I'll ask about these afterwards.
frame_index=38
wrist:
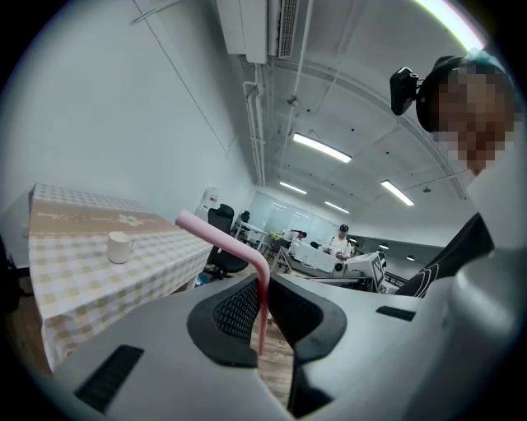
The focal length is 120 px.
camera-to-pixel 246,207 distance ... 16.8 ft
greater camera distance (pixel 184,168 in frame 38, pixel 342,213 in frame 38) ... pixel 342,213 in frame 38
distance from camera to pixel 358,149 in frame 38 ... 7.9 ft
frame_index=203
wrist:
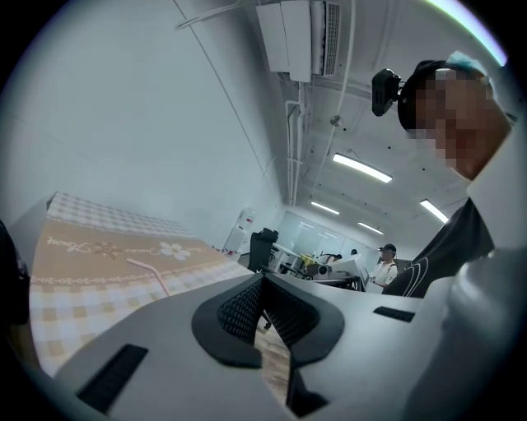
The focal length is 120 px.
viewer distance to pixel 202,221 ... 4.9 ft
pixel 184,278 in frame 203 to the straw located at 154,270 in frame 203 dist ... 0.4 ft
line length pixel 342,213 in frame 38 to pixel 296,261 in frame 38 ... 15.0 ft
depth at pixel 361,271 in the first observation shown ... 0.6 ft
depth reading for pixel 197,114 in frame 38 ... 4.2 ft
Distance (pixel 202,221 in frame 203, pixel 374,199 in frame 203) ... 17.1 ft
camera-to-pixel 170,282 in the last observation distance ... 1.1 ft
